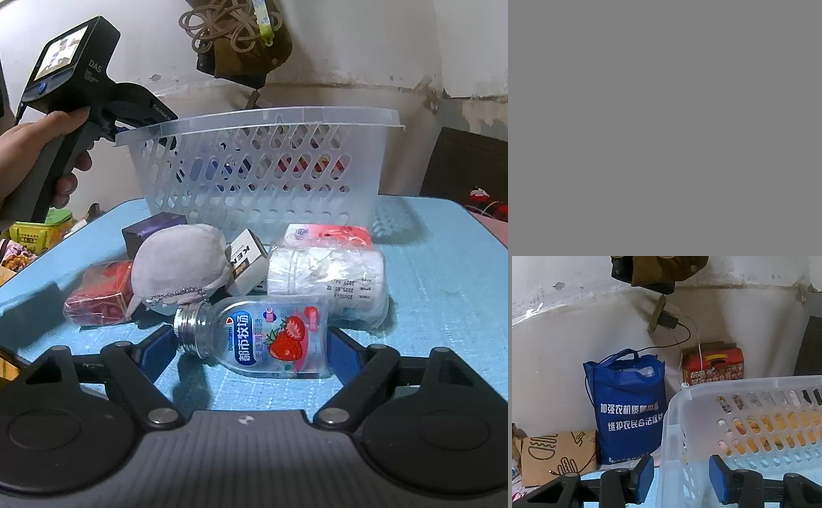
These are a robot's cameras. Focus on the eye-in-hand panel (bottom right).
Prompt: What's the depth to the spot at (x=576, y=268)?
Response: 64.4cm

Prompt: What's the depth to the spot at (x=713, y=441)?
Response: 23.3cm

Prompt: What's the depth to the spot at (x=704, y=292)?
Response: 82.6cm

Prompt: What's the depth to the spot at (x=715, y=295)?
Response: 84.3cm

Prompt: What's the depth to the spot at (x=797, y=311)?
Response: 100.8cm

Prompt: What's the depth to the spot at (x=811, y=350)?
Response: 99.0cm

